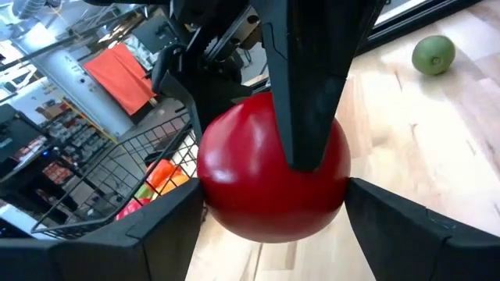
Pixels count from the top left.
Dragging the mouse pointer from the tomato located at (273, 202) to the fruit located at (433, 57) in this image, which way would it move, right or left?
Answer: right
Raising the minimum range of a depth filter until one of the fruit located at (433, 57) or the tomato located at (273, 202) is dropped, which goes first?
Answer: the tomato
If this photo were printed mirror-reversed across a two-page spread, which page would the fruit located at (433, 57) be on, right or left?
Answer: left
